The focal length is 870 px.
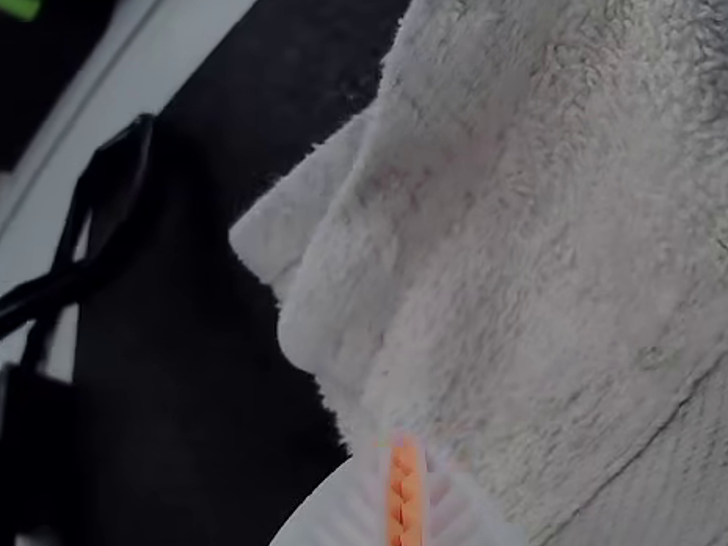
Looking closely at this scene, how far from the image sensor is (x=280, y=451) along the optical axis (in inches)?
9.19

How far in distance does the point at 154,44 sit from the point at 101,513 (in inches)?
13.86

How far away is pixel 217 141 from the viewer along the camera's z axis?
1.144 ft

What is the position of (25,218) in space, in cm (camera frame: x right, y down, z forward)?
(-29.1, -4.9, 69.2)

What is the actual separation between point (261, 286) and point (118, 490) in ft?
0.345

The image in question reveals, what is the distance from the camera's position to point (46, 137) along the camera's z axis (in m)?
0.743

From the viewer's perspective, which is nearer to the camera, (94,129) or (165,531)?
(165,531)

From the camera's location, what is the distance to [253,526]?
0.231 meters

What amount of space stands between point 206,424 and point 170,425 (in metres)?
0.025

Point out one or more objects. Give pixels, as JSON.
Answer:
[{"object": "ribbed woven band", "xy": [706, 440]}]

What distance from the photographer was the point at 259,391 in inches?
9.94

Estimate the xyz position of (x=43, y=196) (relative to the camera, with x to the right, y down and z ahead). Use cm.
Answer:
(-26.3, -6.4, 66.3)

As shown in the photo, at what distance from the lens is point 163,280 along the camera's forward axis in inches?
13.43

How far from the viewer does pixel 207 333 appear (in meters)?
0.292

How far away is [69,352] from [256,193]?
186 millimetres

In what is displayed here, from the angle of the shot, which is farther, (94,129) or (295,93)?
(94,129)

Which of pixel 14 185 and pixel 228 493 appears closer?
pixel 228 493

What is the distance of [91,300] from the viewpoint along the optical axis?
40.5 cm
